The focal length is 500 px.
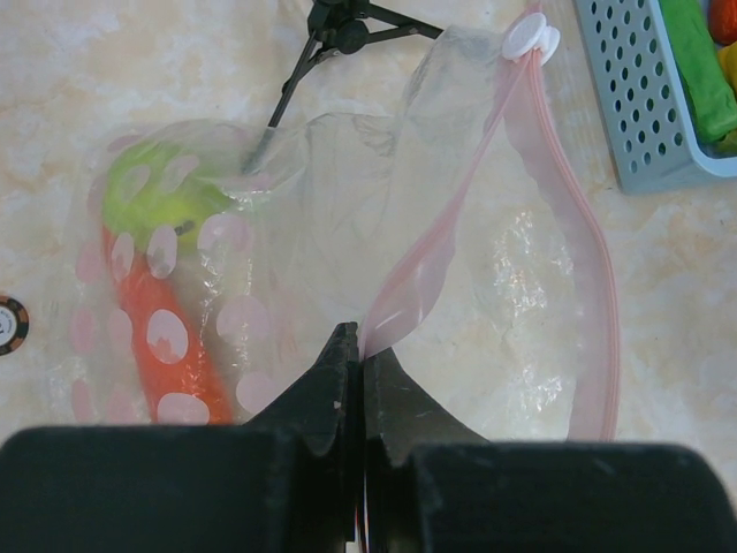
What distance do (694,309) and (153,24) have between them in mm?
440

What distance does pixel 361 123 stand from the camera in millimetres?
355

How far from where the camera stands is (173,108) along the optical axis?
0.350 metres

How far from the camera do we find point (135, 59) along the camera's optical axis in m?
0.352

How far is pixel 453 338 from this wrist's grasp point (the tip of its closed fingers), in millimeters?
203

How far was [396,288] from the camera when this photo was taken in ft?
0.430

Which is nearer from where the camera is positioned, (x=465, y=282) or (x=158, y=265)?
(x=158, y=265)

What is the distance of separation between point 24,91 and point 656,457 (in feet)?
1.415

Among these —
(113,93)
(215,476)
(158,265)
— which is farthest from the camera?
(113,93)

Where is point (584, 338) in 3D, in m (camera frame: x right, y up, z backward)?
(0.150, -0.043, -0.348)

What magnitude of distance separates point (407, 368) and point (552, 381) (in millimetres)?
101

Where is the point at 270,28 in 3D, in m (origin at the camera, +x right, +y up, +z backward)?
(-0.072, 0.182, -0.362)

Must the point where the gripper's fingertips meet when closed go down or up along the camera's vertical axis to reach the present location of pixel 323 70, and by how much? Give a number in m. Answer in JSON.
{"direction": "up", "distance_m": 0.169}

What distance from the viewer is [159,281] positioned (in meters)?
0.284

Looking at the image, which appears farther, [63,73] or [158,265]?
[63,73]

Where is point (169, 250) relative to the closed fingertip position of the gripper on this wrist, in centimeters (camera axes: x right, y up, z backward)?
(-11.2, 3.4, -13.5)

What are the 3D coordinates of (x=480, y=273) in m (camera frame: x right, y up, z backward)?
(0.078, 0.002, -0.347)

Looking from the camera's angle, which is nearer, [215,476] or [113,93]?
[215,476]

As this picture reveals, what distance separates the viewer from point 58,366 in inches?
12.67

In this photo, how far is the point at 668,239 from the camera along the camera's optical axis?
360 mm

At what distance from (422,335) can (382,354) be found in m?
0.223

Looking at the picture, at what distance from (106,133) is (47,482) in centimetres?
37.1

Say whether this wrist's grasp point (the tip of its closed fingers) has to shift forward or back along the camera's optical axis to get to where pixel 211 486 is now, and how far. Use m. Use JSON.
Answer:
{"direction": "back", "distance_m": 0.117}

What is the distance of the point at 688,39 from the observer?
34.9 cm

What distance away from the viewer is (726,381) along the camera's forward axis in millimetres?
349

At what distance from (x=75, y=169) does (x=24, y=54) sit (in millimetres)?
95

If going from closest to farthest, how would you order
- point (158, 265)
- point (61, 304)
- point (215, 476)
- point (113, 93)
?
point (215, 476) < point (158, 265) < point (61, 304) < point (113, 93)
